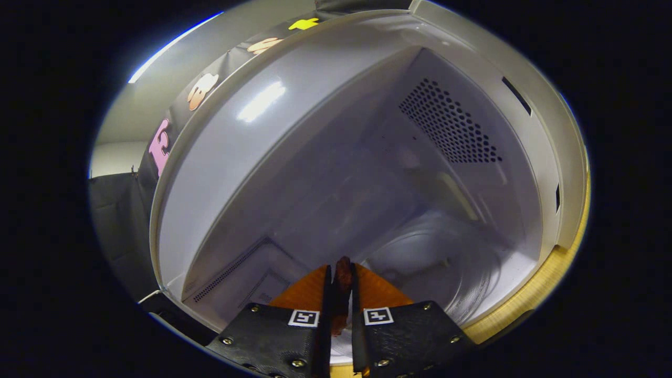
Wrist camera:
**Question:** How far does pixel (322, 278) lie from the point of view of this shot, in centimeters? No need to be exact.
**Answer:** About 11 cm from the camera.

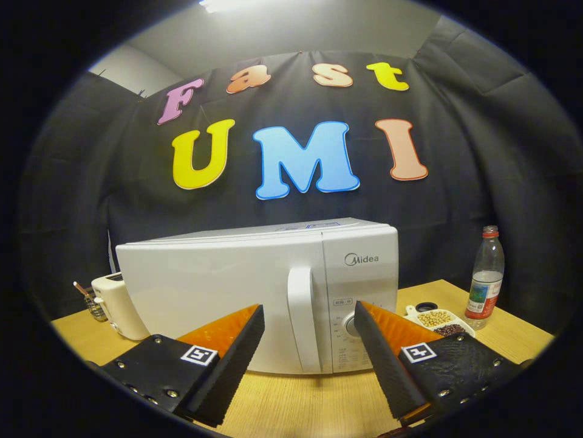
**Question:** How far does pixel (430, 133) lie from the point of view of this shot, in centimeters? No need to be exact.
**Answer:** About 57 cm from the camera.

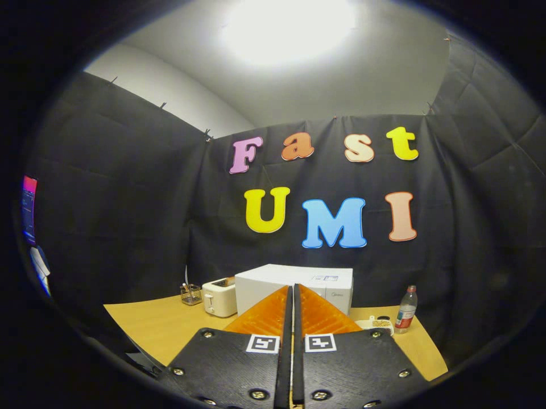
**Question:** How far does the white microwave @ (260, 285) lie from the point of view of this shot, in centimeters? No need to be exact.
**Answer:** About 54 cm from the camera.

